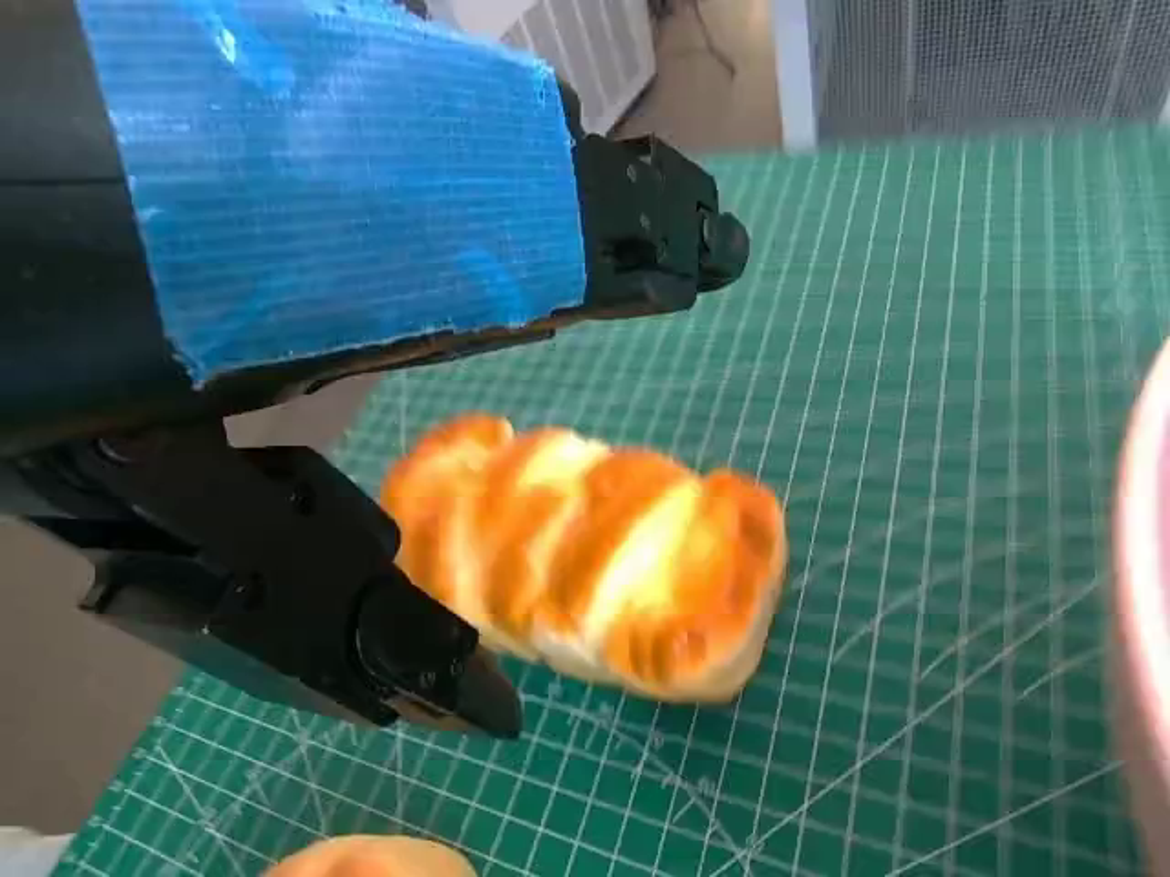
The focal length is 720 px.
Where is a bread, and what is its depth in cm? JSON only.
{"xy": [611, 565], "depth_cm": 16.3}
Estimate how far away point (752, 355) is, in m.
0.25
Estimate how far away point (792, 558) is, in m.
0.20
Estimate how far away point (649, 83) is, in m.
1.89
